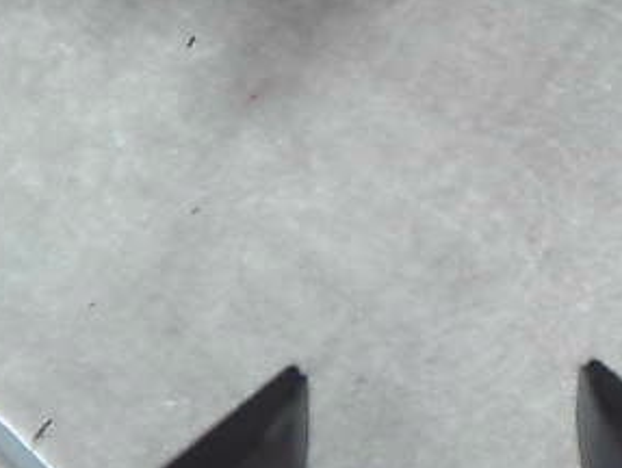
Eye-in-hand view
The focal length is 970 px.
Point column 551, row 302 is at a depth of 12.0in.
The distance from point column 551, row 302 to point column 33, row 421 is 7.4in.
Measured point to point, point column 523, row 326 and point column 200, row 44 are 7.2in apart.
